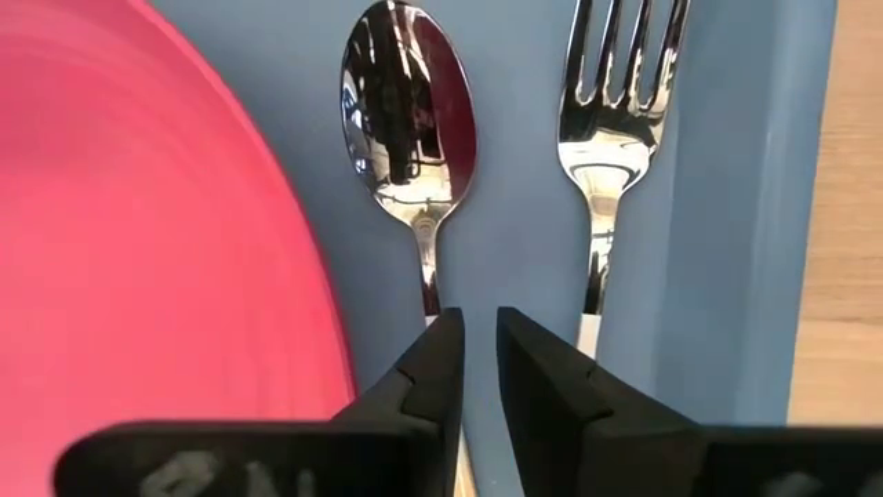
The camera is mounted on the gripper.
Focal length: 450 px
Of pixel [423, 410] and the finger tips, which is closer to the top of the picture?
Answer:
The finger tips are nearer the top of the picture than pixel [423, 410].
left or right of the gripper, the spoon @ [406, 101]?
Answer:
Should be left.
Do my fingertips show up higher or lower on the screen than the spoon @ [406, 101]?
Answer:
The fingertips are lower in the photo.
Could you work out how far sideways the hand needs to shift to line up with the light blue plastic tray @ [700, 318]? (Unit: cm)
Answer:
Best guess: 4.8 centimeters to the right.
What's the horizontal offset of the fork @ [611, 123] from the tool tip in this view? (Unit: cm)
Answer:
Should be 3.1 centimeters to the right.
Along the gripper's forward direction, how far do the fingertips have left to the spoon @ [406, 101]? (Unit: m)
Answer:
Something like 0.015 meters.
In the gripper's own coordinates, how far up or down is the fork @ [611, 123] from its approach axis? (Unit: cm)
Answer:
Move the gripper 4.6 centimeters up.
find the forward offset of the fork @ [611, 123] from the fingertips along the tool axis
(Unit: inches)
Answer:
Something like 0.6 inches.
